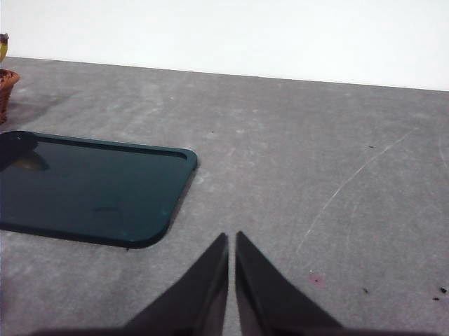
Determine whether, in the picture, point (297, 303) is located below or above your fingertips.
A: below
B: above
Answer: A: below
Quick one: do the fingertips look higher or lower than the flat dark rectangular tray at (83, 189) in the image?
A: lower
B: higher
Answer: A: lower
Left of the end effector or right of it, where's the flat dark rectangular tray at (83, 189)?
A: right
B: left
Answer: B: left
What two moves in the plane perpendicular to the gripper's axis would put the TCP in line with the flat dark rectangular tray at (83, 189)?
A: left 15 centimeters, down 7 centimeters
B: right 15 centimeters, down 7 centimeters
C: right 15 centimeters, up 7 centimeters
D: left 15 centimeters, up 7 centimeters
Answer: A: left 15 centimeters, down 7 centimeters
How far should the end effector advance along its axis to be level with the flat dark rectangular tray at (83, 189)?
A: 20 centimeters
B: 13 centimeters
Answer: A: 20 centimeters
